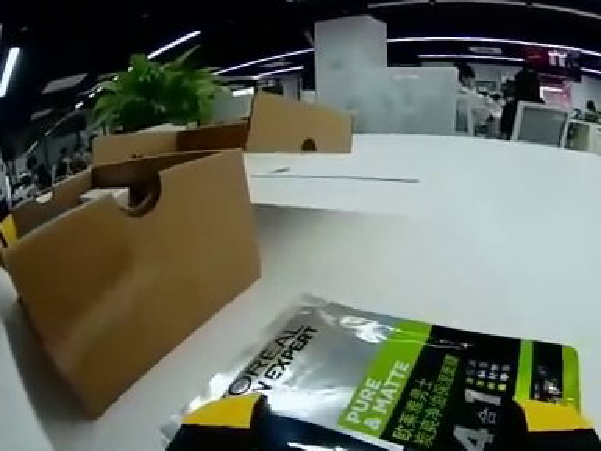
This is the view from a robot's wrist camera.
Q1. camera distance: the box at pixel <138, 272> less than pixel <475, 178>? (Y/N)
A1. Y

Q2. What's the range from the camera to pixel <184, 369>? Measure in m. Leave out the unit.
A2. 0.155

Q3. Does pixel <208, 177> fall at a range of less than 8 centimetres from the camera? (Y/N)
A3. N

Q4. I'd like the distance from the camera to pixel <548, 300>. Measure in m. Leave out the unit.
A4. 0.155

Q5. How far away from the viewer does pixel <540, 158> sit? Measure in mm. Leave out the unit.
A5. 574

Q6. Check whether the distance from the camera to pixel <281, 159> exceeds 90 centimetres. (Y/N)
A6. N

